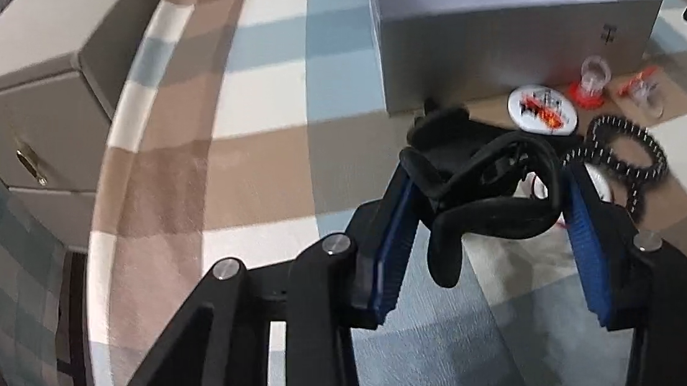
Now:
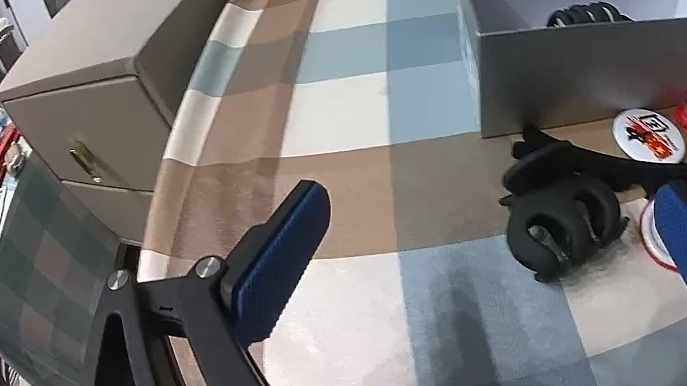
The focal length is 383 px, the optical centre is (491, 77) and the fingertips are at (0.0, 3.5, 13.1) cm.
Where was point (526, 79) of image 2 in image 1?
[427, 60]
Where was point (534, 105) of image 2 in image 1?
[436, 84]
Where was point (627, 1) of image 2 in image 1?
out of view
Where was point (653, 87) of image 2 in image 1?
[547, 66]
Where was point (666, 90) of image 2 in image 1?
[560, 69]
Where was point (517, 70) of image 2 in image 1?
[418, 52]
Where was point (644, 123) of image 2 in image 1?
[537, 98]
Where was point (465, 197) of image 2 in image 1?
[374, 166]
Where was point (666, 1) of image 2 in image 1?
out of view
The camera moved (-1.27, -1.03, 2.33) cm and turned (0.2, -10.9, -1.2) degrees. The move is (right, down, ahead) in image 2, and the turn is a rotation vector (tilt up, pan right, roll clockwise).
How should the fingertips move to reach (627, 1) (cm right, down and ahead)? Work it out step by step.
In image 1: out of view, so can't triangulate
Estimated depth ~ 27.5 cm
Right of the camera ~ 10.3 cm
Down from the camera ~ -5.8 cm
Offset = (right, down, depth) - fingertips = (10.3, -5.8, 27.5) - (0.0, 3.5, 13.1) = (10.3, -9.3, 14.4) cm
Between the fingers? no
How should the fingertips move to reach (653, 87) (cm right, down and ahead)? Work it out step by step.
In image 1: (547, 66)
Lens distortion: too large to triangulate
Estimated depth ~ 20.0 cm
Right of the camera ~ 9.0 cm
Down from the camera ~ 0.6 cm
Offset = (right, down, depth) - fingertips = (9.0, 0.6, 20.0) - (0.0, 3.5, 13.1) = (9.0, -2.9, 6.9) cm
Between the fingers? no
